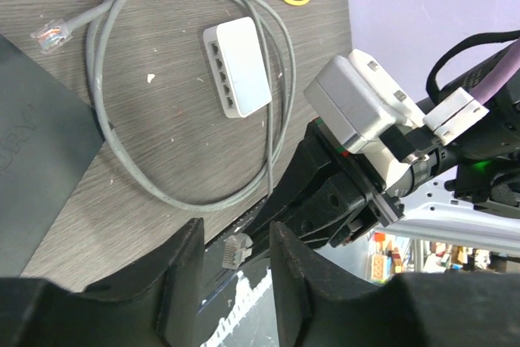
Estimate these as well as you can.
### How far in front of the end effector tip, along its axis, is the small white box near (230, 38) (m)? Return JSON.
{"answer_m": 0.267}

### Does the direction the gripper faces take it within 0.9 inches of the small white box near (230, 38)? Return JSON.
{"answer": false}

